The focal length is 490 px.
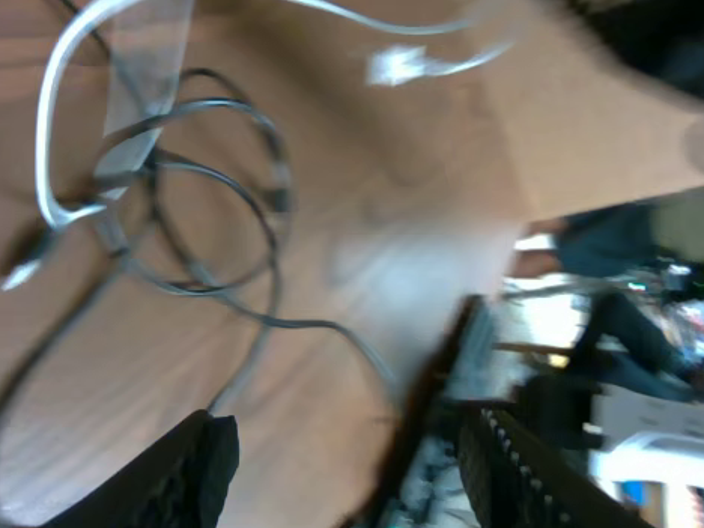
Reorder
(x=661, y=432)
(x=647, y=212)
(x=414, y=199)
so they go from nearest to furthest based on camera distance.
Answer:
1. (x=661, y=432)
2. (x=414, y=199)
3. (x=647, y=212)

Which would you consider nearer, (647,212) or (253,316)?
(253,316)

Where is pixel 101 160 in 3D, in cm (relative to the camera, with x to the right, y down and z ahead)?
(-14.7, -6.1, 28.4)

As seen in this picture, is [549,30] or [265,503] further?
[549,30]

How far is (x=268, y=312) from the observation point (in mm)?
369

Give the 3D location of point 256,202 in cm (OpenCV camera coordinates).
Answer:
(-7.4, -4.7, 37.7)

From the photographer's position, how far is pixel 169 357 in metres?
0.299

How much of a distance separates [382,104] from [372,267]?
0.198 meters

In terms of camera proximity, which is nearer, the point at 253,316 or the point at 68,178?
the point at 68,178

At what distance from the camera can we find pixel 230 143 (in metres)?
0.366

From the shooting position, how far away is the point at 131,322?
0.930ft

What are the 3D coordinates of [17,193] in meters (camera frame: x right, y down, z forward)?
(-0.171, -0.036, 0.247)

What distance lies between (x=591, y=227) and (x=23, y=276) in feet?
7.550

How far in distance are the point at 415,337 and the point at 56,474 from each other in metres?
0.360

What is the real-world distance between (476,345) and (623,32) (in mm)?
455

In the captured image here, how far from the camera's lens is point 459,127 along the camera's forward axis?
72.4cm

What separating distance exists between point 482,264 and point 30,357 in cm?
58.2

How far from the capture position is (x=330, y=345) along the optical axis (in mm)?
417

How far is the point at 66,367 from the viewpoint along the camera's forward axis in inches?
9.92

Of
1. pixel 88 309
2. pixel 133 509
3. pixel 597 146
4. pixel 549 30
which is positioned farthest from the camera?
pixel 597 146

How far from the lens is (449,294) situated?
0.606 meters

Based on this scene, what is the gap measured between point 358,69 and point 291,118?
0.471 ft

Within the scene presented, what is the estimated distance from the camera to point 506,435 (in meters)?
0.083
